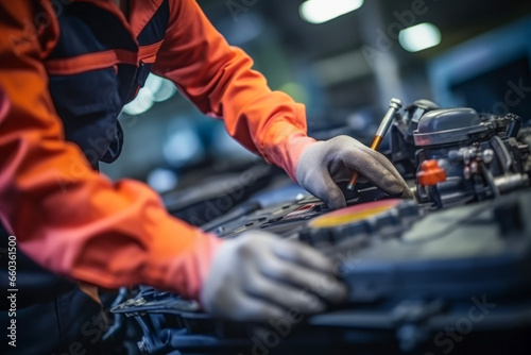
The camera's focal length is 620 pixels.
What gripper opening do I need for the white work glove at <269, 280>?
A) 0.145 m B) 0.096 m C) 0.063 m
B

